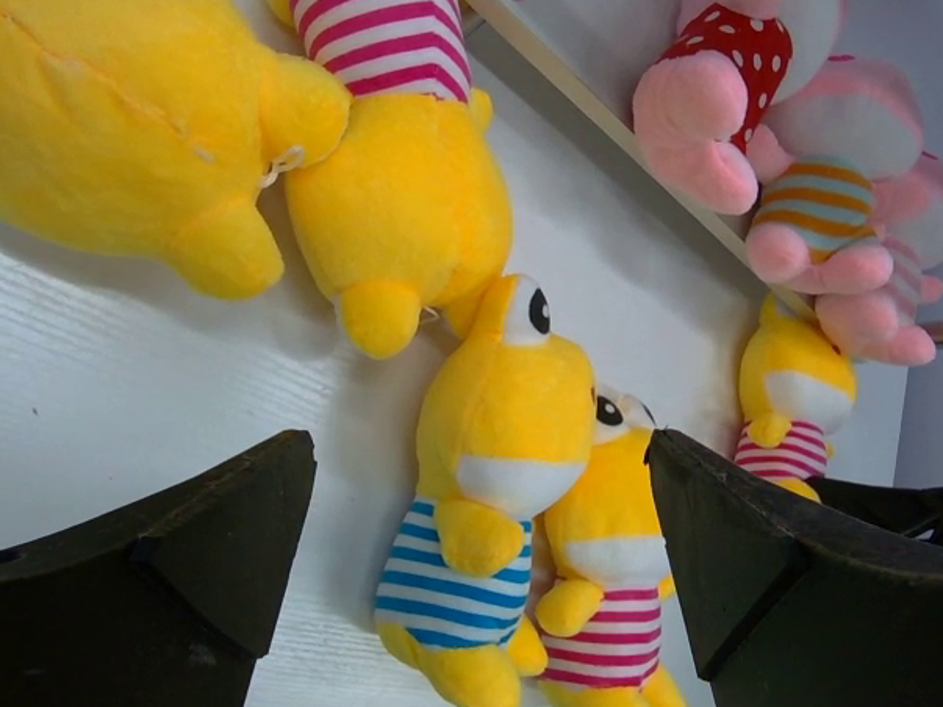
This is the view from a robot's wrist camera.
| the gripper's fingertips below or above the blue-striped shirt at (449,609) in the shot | Above |
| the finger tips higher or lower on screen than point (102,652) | Higher |
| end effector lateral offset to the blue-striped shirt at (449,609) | Left: 1.9 centimetres |
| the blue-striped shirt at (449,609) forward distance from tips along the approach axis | 1.1 centimetres |
